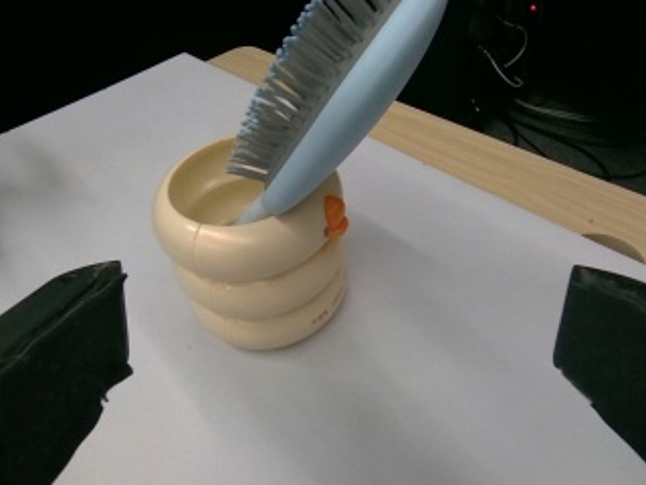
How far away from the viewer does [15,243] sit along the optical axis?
1.166 feet

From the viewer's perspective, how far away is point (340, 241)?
24.4cm

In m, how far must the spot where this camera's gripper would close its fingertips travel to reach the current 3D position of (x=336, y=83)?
0.065

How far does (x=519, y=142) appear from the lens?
1.539m

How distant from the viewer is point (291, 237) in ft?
0.678

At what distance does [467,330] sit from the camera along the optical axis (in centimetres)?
26.7

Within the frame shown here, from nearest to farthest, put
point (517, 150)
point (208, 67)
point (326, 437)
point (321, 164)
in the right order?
point (321, 164) < point (326, 437) < point (517, 150) < point (208, 67)

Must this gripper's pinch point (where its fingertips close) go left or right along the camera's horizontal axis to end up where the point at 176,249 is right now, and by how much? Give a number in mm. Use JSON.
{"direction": "left", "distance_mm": 73}

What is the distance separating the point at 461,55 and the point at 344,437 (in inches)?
51.19

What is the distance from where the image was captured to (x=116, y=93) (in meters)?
0.532

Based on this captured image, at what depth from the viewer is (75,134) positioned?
0.473m

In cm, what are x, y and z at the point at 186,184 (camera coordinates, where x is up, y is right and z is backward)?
(3.3, -7.8, -24.5)

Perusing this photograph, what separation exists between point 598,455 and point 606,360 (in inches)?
6.97

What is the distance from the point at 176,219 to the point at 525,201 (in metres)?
0.288

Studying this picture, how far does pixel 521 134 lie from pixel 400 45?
162.1cm

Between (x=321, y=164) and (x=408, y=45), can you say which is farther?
(x=321, y=164)

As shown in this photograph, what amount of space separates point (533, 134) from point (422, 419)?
1562mm

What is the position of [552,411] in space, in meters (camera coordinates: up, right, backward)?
(-0.087, 0.117, -0.231)

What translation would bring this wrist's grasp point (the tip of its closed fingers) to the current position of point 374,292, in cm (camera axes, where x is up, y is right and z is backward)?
(-2.6, 3.2, -17.9)

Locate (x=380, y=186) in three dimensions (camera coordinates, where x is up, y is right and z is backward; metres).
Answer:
(0.046, 0.047, -0.364)

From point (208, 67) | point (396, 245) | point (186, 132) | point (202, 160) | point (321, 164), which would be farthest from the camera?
point (208, 67)

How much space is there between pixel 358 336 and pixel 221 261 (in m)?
0.107

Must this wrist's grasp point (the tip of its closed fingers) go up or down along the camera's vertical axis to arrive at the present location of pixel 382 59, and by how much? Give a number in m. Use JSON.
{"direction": "up", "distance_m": 0.059}

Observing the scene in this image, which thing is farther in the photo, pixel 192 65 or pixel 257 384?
pixel 192 65

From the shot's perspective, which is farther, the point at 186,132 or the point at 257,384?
the point at 186,132

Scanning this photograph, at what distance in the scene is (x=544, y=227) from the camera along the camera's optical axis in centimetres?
31.9

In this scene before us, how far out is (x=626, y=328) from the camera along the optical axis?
0.247 ft
